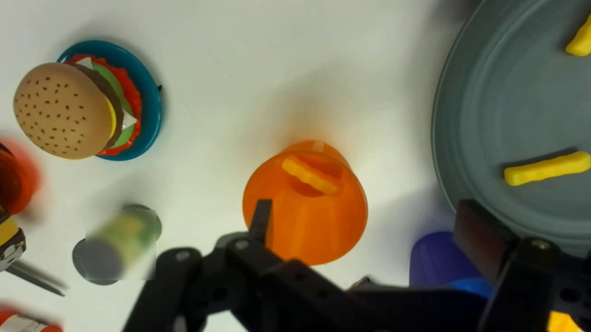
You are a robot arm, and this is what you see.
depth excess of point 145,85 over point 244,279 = 16.0 centimeters
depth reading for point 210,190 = 30.3 centimeters
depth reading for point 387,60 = 24.9 centimeters
